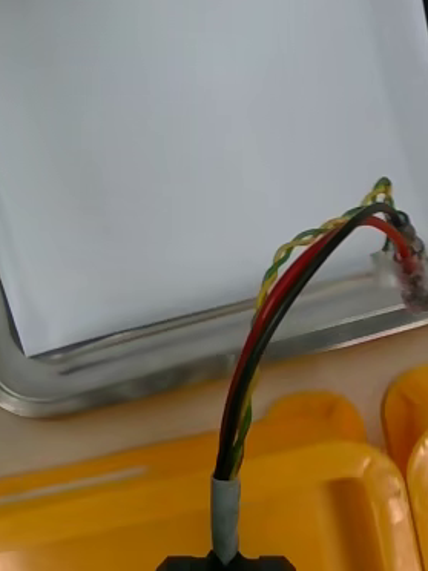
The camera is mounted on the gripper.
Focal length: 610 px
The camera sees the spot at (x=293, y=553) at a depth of 0.315 m.
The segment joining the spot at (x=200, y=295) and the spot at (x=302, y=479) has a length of 0.095 m.
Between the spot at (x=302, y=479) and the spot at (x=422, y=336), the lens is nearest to the spot at (x=302, y=479).
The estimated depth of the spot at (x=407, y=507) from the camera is 0.232 m.
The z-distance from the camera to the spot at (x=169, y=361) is 0.267 m.
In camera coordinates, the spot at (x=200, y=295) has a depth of 0.282 m.
